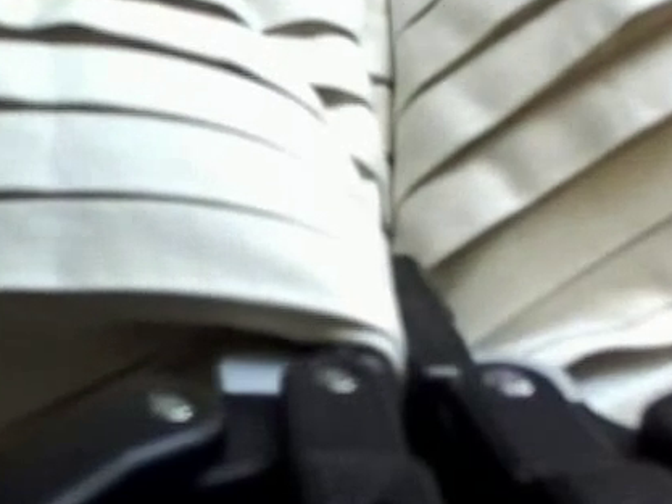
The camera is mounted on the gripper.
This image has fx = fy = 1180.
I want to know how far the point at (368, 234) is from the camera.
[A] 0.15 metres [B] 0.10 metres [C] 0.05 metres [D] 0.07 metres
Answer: [A]
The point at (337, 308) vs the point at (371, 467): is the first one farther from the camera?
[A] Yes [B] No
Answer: [A]
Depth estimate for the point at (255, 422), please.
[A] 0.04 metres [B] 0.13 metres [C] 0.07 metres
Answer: [B]
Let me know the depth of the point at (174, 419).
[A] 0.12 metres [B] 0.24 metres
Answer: [A]
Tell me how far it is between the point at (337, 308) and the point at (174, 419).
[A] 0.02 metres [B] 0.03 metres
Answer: [B]
